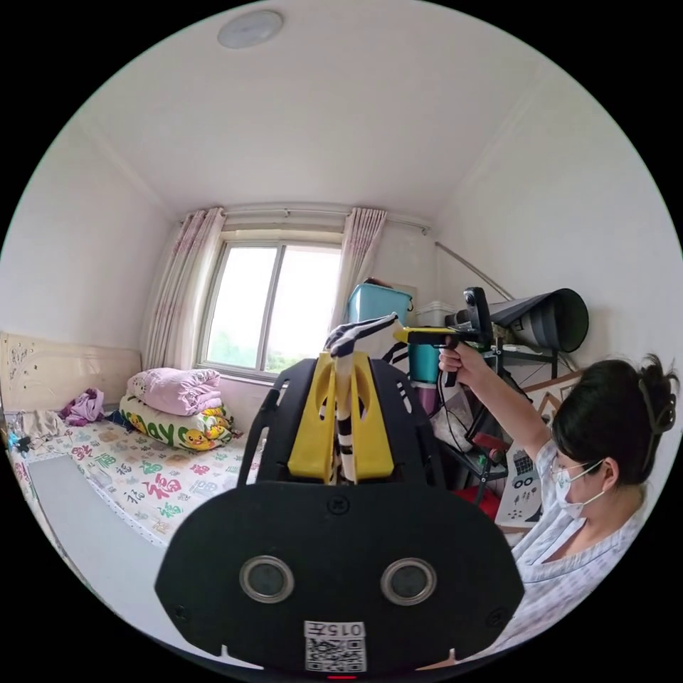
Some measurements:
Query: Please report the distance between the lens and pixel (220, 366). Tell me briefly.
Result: 1.99 m or so.
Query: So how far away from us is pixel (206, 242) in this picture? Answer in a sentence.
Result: The depth is 1.77 m.
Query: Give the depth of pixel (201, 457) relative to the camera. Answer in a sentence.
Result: It's about 1.16 m away.
